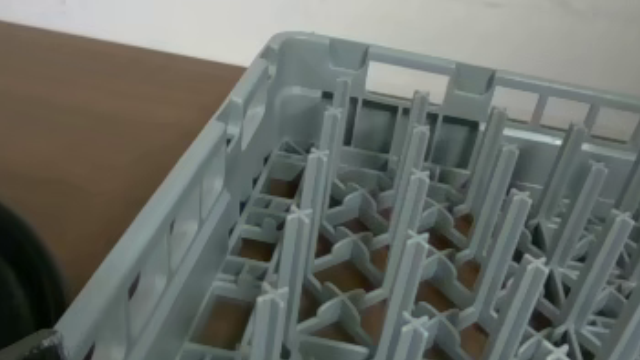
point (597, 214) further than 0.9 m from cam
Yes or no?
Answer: no
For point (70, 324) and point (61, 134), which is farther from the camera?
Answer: Point (61, 134) is further.
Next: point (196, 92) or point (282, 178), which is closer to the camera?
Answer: point (282, 178)
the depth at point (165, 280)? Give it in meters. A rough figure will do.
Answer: Roughly 0.26 m from the viewpoint.
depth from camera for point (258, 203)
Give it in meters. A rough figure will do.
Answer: Its depth is about 0.40 m.
